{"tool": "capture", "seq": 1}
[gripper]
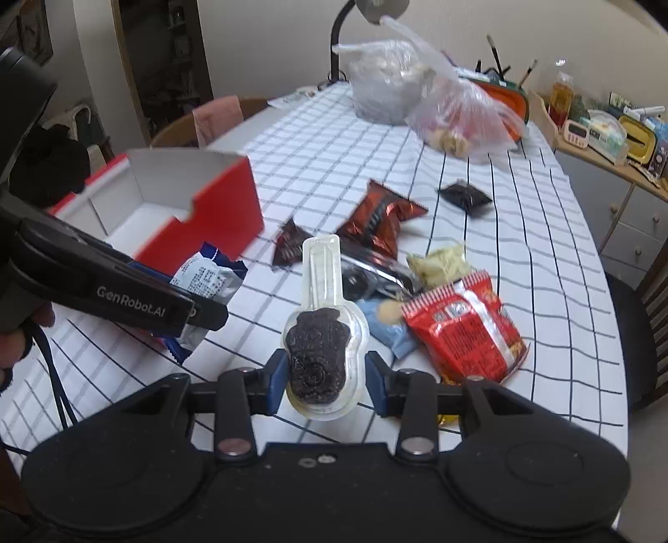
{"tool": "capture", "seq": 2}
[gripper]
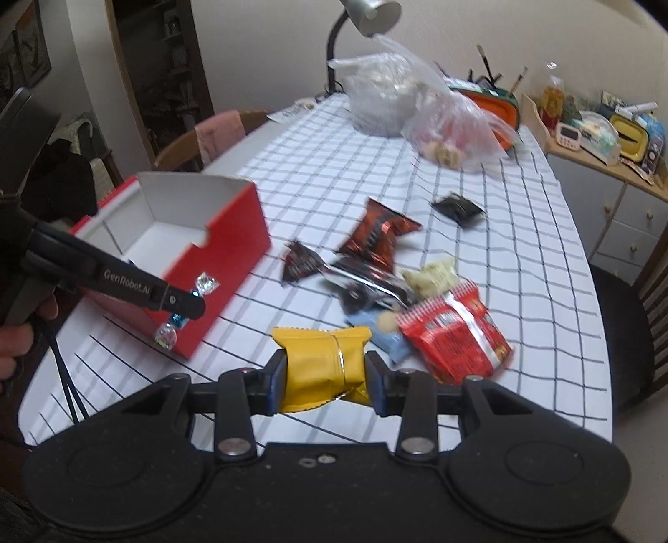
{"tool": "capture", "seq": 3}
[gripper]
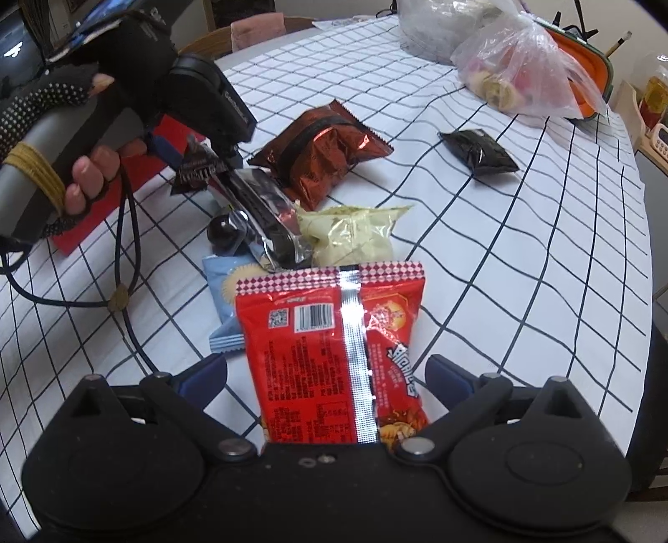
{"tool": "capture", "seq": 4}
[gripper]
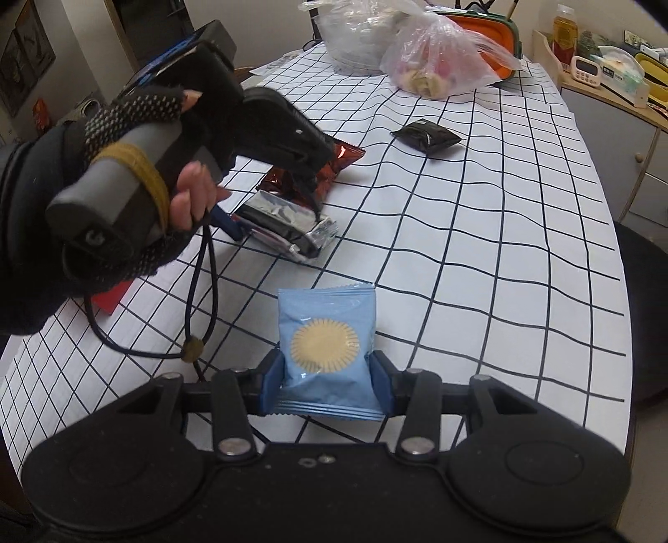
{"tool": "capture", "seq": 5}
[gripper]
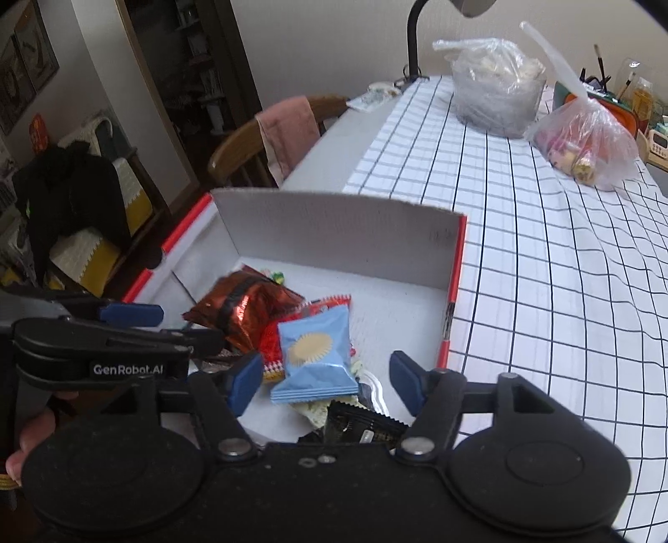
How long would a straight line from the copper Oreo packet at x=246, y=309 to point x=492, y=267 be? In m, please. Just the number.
0.279

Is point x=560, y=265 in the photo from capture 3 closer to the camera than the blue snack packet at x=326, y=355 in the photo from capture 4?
no

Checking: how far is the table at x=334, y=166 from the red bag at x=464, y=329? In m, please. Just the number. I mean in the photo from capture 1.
0.379

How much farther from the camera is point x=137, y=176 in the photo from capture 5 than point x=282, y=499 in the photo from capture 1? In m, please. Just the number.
1.470

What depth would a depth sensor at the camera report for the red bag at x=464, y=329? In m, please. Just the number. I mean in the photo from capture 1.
0.249

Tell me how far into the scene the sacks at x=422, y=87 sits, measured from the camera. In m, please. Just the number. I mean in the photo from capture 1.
0.577

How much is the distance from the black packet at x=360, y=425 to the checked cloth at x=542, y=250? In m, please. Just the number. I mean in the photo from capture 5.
0.336

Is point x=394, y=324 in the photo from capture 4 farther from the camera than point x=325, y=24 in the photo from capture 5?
no

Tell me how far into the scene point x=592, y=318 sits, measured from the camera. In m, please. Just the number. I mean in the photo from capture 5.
0.262

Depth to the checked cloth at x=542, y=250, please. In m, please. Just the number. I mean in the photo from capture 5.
0.335

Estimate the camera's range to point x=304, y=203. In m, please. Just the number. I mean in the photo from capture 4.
0.295

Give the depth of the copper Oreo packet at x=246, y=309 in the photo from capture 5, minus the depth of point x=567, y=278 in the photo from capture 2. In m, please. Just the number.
-0.082

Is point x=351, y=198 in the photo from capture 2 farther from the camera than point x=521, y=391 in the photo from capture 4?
yes

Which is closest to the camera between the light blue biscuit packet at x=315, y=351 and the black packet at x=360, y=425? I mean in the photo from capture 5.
black packet

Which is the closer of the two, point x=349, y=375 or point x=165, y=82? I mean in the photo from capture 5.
point x=349, y=375

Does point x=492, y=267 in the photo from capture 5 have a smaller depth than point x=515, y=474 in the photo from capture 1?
no

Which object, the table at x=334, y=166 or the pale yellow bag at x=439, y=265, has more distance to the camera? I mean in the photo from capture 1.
table

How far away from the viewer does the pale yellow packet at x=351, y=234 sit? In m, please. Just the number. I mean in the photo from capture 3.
0.165

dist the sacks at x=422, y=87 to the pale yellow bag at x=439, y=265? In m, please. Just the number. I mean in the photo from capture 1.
0.527

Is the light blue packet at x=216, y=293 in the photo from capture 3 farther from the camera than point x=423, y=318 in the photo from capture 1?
no

